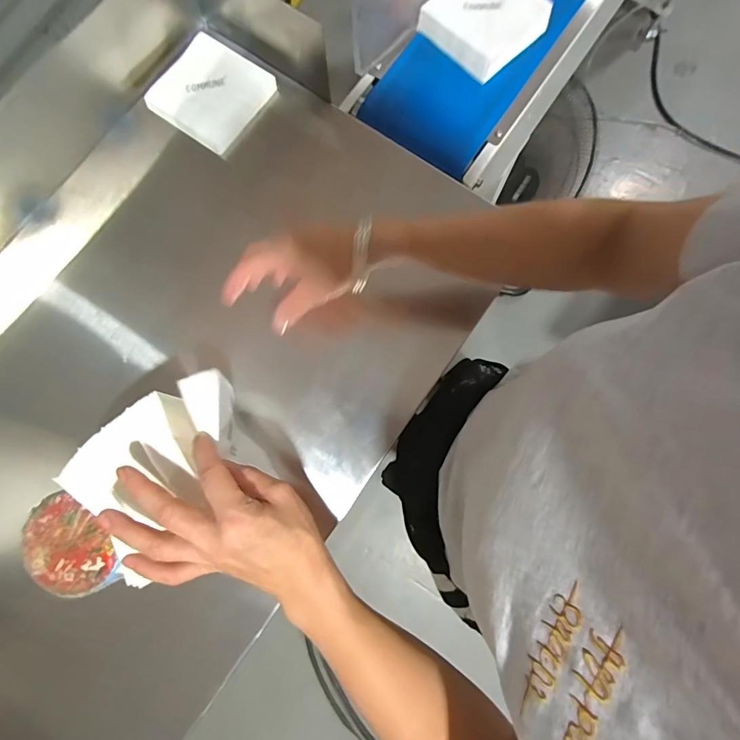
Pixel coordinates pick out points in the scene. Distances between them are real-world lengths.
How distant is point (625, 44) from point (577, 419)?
191.0 cm

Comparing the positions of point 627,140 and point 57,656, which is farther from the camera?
point 627,140

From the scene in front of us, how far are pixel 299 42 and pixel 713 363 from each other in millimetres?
514

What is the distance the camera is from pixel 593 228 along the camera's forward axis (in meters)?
0.337

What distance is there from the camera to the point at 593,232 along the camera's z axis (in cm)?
33.8

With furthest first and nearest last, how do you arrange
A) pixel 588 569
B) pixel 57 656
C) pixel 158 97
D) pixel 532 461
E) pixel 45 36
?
1. pixel 45 36
2. pixel 57 656
3. pixel 158 97
4. pixel 532 461
5. pixel 588 569

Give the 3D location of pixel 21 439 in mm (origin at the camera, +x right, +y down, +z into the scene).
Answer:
(-492, 98, 595)

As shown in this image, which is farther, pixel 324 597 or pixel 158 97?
pixel 158 97

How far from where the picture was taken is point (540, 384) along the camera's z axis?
0.270 meters

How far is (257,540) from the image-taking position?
28.6cm

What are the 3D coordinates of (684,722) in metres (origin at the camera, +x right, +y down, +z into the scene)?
(0.110, 0.123, 0.147)

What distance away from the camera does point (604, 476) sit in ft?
0.668

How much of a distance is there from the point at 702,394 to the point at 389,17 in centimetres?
60.0

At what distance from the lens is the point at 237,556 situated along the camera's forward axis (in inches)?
11.37

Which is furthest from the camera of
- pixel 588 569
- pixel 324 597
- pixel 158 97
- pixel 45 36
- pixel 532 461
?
pixel 45 36

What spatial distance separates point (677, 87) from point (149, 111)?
5.688 feet

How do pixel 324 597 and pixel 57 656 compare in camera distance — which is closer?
pixel 324 597

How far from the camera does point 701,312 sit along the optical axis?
206 mm

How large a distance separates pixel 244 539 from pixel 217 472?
0.051 meters

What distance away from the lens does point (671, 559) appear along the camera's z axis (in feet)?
0.537

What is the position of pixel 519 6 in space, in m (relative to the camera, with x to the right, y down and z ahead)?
(0.184, -0.449, 0.520)

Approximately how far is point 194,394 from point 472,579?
0.819 feet

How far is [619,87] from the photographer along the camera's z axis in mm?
1458
